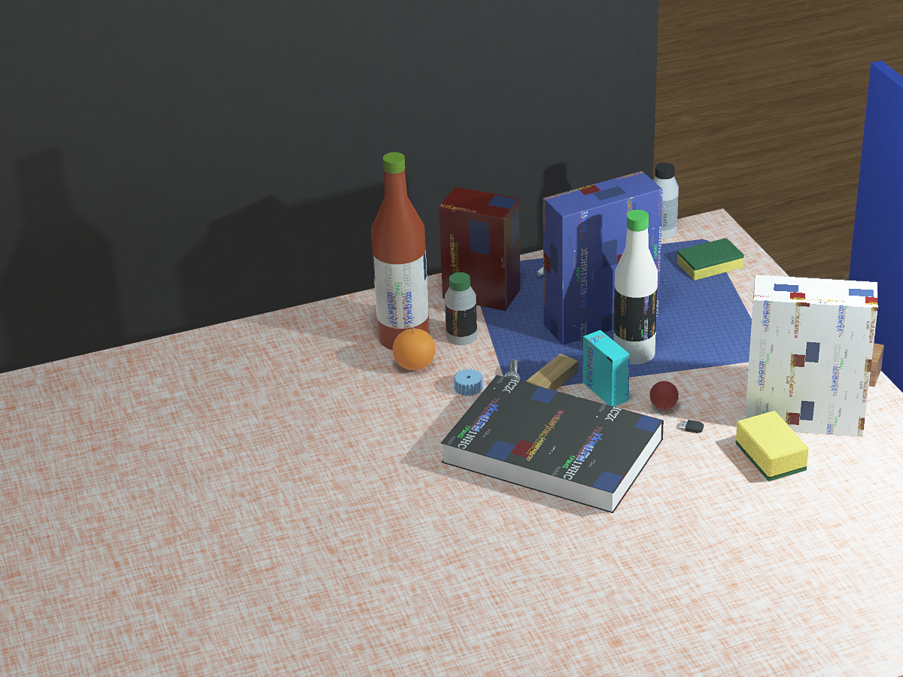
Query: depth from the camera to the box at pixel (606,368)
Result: 9 ft or so.
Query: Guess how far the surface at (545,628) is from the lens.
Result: 7 ft or so.
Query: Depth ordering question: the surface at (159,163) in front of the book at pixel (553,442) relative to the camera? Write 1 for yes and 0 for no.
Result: 0
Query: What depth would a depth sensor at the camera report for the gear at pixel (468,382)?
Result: 9 ft from the camera.
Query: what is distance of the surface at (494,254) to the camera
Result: The camera is 9 ft from the surface at (494,254).
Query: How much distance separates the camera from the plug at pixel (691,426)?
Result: It's about 8 ft away.
